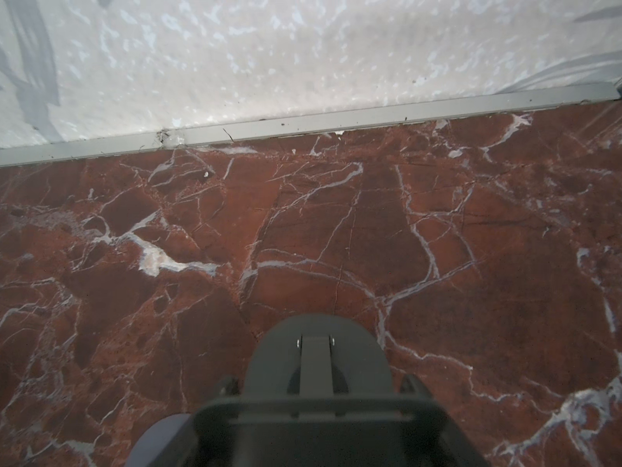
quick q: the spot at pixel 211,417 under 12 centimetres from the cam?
Yes
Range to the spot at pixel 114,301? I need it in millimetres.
202
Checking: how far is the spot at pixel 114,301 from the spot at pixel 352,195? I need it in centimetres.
20.0
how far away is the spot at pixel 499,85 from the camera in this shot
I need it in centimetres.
26.7
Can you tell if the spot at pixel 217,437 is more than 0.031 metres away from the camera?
Yes
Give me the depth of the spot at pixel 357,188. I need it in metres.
0.223
